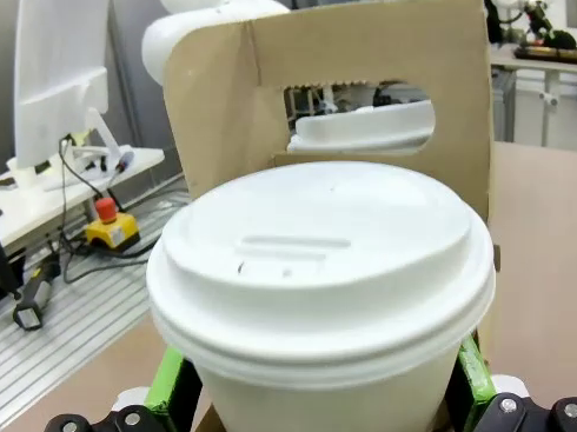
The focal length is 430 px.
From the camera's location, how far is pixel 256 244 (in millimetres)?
85

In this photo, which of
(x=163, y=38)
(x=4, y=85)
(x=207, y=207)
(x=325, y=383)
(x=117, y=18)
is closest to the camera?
(x=325, y=383)

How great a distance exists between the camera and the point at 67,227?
835 millimetres

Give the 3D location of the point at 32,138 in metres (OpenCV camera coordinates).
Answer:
(-0.447, -0.138, 0.649)

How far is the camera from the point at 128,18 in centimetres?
314.4

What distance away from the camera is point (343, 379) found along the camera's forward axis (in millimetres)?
67

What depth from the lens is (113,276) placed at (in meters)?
0.713

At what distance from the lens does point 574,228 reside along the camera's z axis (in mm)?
389

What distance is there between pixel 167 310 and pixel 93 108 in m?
0.983

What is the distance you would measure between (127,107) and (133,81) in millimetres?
222

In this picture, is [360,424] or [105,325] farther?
[105,325]

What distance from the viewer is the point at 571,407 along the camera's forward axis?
0.258 feet

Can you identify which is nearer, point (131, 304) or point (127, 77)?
point (131, 304)

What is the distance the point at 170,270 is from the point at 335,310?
0.037 metres

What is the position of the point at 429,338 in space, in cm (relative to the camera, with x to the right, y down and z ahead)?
(2.4, 2.1, 7.0)

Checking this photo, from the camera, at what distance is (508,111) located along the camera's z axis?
1799 mm

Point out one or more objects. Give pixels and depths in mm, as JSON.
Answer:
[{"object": "lidded white cup", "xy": [318, 311], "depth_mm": 68}]

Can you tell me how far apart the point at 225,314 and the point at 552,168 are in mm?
616
